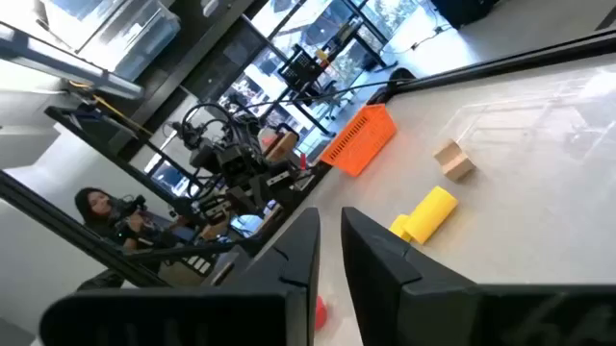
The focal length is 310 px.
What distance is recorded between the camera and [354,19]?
3.470m

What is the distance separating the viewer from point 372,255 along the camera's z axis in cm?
7.2

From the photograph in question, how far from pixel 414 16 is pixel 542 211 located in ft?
12.833

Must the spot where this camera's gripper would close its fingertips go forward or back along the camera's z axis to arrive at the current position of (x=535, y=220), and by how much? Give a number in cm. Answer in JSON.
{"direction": "forward", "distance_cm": 14.0}

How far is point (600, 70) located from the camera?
1.002 feet

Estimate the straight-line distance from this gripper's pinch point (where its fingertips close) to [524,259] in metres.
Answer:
0.208

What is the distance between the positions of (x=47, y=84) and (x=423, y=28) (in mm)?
3907

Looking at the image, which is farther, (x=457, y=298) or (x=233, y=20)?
(x=233, y=20)

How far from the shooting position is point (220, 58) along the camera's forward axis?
351.8 centimetres

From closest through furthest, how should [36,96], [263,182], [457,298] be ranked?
[457,298], [263,182], [36,96]

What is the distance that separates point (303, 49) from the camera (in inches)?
130.34

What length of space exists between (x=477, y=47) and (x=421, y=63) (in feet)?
2.172

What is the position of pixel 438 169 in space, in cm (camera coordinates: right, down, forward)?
(17.1, 0.0, 40.2)

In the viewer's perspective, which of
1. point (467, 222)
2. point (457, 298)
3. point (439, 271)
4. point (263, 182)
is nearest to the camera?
point (457, 298)

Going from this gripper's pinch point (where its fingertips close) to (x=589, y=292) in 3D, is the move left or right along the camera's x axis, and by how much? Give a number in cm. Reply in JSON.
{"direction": "right", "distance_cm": 2.1}

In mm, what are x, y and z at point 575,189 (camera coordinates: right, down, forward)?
(211, 16, 241)

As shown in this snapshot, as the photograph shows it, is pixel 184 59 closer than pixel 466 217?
No

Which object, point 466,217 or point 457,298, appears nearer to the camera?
point 457,298

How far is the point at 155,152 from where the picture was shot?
355.3cm

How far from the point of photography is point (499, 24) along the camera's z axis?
2.322 metres

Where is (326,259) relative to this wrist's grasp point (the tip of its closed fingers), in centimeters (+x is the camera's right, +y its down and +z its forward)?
(2.0, 11.8, 35.9)

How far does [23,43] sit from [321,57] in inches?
97.07

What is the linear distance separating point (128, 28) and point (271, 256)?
3.497m

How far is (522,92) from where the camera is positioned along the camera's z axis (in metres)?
0.369

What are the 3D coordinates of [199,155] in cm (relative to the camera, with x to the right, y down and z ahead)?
(-20.3, -2.7, 59.2)

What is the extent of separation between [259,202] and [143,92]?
11.474 ft

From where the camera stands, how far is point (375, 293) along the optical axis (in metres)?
0.071
